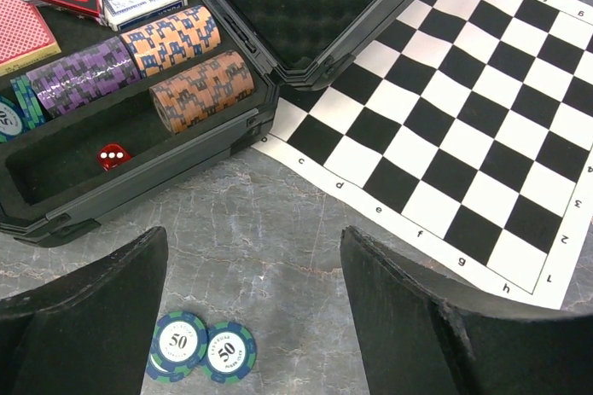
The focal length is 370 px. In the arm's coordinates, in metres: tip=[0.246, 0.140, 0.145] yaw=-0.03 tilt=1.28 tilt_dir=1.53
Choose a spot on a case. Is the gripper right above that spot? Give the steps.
Case: pixel (298, 30)
Spot straight below the gripper: (252, 283)
Error right in the image ≈ 0.034 m
Error up in the image ≈ 0.188 m
Image right, in the arm's axes = (cos(yaw), sin(yaw)) = (cos(-0.03), sin(-0.03)) = (1.000, -0.030)
Image up, in the arm's axes = (-sin(yaw), cos(yaw)) = (0.030, 1.000)
Move = error right × image right + error up × image up = 0.034 × (1.000, -0.030) + 0.188 × (0.030, 1.000) = (0.040, 0.187) m
Target = tip + move = (0.246, 0.140) + (0.040, 0.187) = (0.286, 0.327) m
Length of the move = √(0.040² + 0.187²) = 0.191 m
Lined up (within 0.02 m)? 0.191 ≥ 0.02, so no
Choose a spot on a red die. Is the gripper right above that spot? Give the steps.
Red die: pixel (112, 155)
Spot straight below the gripper: (252, 283)
Error right in the image ≈ -0.097 m
Error up in the image ≈ 0.077 m
Image right, in the arm's axes = (cos(yaw), sin(yaw)) = (cos(-0.03), sin(-0.03)) = (1.000, -0.030)
Image up, in the arm's axes = (-sin(yaw), cos(yaw)) = (0.030, 1.000)
Move = error right × image right + error up × image up = -0.097 × (1.000, -0.030) + 0.077 × (0.030, 1.000) = (-0.095, 0.080) m
Target = tip + move = (0.246, 0.140) + (-0.095, 0.080) = (0.151, 0.220) m
Length of the move = √((-0.095)² + 0.080²) = 0.124 m
Lined up (within 0.02 m)? 0.124 ≥ 0.02, so no
